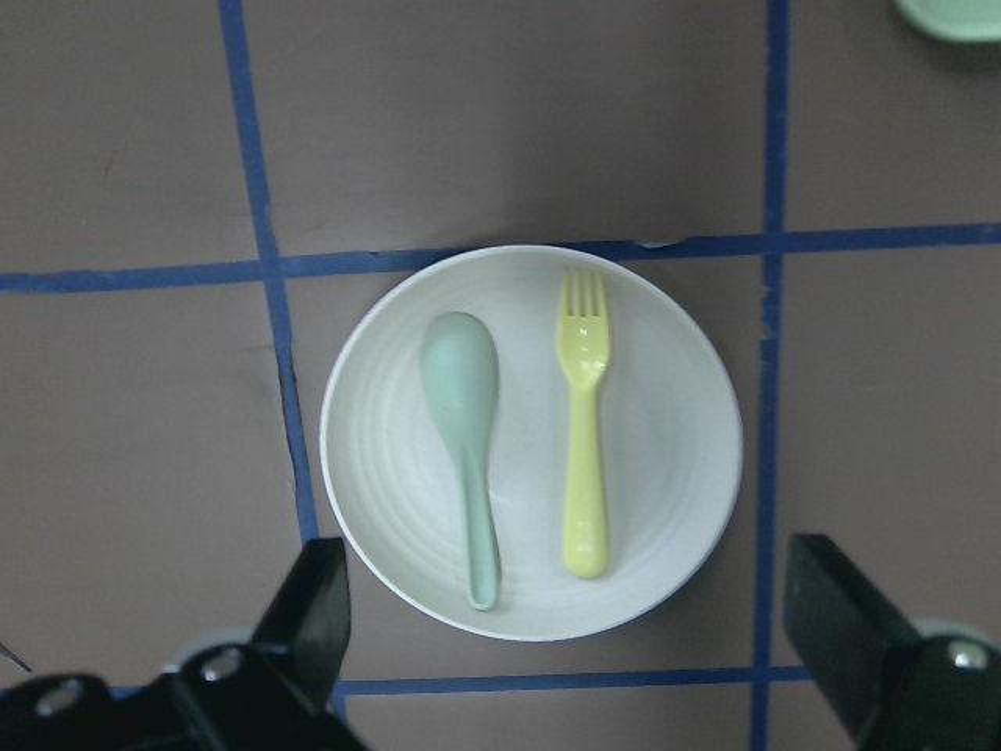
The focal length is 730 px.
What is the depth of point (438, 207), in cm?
34.4
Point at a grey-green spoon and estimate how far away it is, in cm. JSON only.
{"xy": [457, 355], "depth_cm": 34.9}
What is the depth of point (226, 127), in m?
0.335
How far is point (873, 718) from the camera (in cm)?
7.9
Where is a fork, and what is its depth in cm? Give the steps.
Pixel: (582, 321)
Edge pixels: (584, 271), (584, 576)
Span in the image = 576 − 271 = 305 px
Real span ≈ 15.7 cm
Depth = focal length × real span ÷ span in the image = 730 × 15.7 ÷ 305 = 37.6 cm
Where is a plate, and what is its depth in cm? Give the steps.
Pixel: (668, 402)
Edge pixels: (321, 443), (740, 443)
Span in the image = 740 − 321 = 419 px
Real span ≈ 20.6 cm
Depth = focal length × real span ÷ span in the image = 730 × 20.6 ÷ 419 = 35.9 cm
